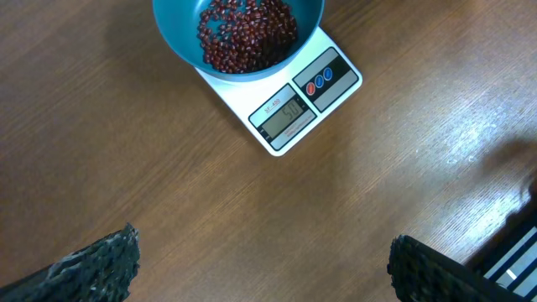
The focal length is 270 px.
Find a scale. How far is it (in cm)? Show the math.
Location: (282, 103)
Edges: (236, 115), (327, 35)
Apparent size = √((327 - 236)² + (115 - 35)²) = 121 px
True size ≈ 15.2 cm
Depth = focal length × true size / apparent size = 270 × 15.2 / 121 = 33.9 cm
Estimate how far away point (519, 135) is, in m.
0.349
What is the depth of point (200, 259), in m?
0.334
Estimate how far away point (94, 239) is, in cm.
33.8
